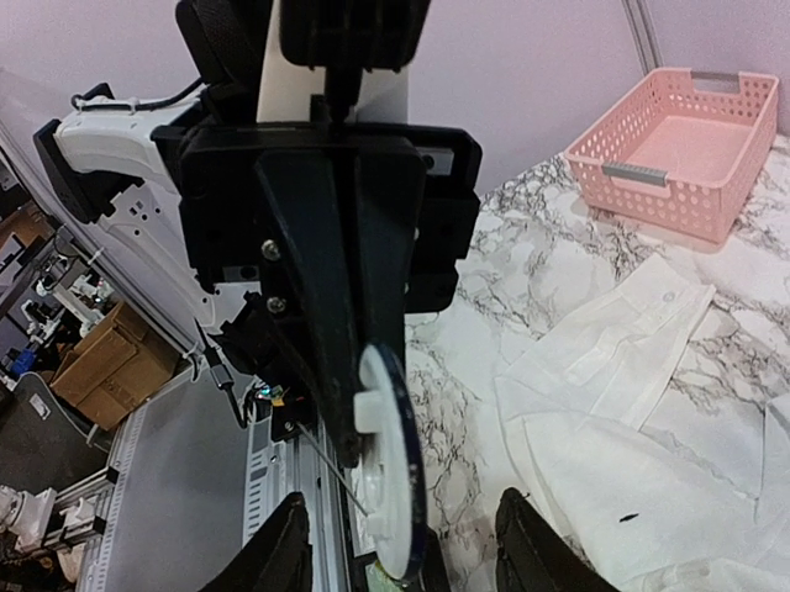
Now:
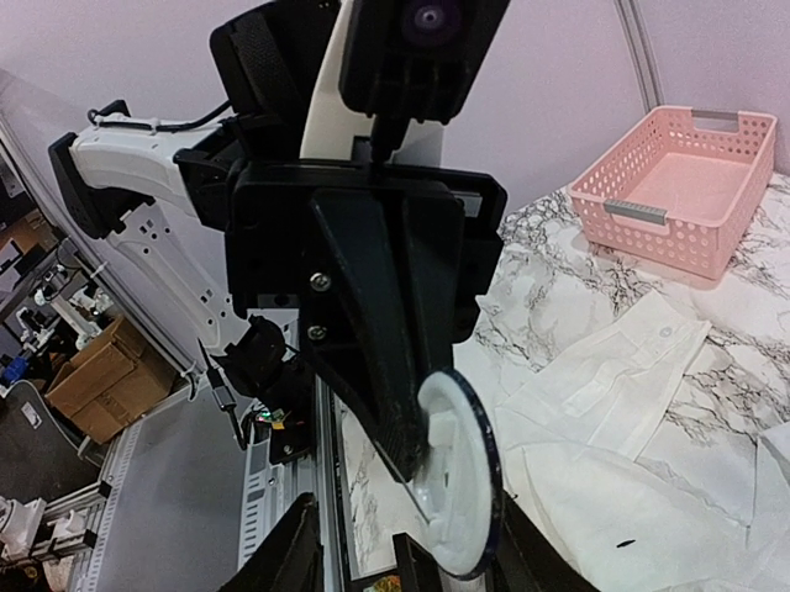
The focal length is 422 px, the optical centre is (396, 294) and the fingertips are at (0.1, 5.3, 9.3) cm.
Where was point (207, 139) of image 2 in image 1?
[185, 115]
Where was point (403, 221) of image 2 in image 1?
[354, 179]
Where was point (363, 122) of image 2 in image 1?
[314, 78]
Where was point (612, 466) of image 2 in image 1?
[616, 436]
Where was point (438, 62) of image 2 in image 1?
[381, 2]
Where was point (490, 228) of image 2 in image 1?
[466, 187]
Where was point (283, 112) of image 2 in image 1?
[244, 78]
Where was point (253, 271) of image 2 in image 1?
[213, 243]
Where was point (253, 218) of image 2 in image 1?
[202, 188]
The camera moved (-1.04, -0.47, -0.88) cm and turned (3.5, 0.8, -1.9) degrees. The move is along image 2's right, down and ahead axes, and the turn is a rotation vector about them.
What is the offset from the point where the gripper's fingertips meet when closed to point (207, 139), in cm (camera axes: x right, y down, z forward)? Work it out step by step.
Match in image 1: (185, 115)
Lens distortion: too large to triangulate
Depth by eye ≈ 24.6 cm
Right of the camera ≈ -12.4 cm
Down from the camera ≈ -10.2 cm
From the fingertips = (right, down, depth) − fingertips = (-12.4, -10.2, 24.6) − (0.1, 5.3, 9.3) = (-12.5, -15.5, 15.3) cm
Would closing now pinch that exact spot? no
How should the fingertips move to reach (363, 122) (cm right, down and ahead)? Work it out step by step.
Match in image 1: (314, 78)
Lens distortion: too large to triangulate
Depth by eye ≈ 13.4 cm
Right of the camera ≈ -1.1 cm
Down from the camera ≈ -5.8 cm
From the fingertips = (right, down, depth) − fingertips = (-1.1, -5.8, 13.4) − (0.1, 5.3, 9.3) = (-1.2, -11.1, 4.1) cm
Would closing now pinch that exact spot? no
